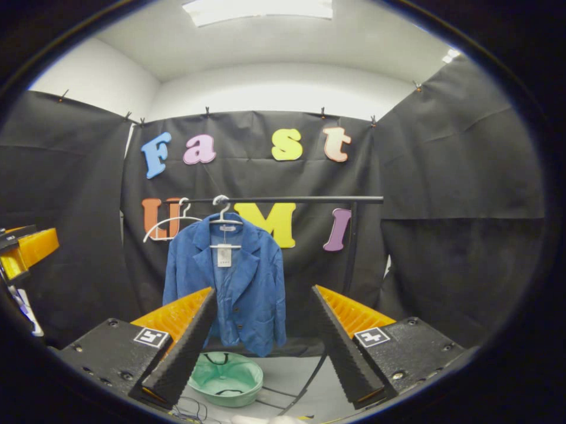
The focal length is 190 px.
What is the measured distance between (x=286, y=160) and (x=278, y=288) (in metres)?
0.893

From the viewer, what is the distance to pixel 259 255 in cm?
66.2

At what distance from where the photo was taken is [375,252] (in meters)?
1.133

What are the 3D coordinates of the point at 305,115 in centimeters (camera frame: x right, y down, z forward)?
(18.6, -82.9, 124.9)

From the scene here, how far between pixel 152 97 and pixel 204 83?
0.626 m

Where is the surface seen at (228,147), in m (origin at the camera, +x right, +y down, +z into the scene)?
(-0.352, -0.491, 1.149)

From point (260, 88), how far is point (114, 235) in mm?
2018

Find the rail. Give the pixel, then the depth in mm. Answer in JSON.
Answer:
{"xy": [290, 200], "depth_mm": 519}

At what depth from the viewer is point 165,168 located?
1.061m

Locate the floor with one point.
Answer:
(290, 377)

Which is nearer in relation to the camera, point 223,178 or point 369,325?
point 369,325

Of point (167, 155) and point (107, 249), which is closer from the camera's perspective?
point (107, 249)

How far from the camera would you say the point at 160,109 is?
139.8 cm

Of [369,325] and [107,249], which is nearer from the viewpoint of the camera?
[369,325]

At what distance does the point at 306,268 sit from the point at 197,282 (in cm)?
73.8

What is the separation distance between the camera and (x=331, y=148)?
4.019ft

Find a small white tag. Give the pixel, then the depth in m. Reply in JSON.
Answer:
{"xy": [224, 255], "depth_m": 0.658}

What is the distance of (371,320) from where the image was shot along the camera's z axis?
88 mm

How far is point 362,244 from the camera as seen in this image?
115.4cm

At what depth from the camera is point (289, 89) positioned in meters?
1.590
